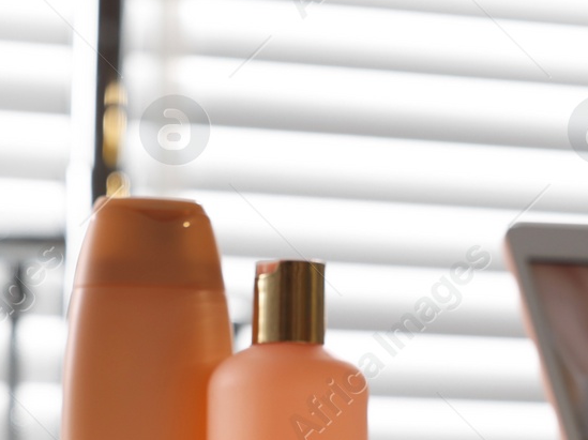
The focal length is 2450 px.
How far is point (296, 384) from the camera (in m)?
0.803
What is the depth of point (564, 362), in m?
1.001
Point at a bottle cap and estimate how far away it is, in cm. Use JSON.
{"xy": [149, 245], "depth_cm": 83.0}
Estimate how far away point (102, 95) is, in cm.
99.6
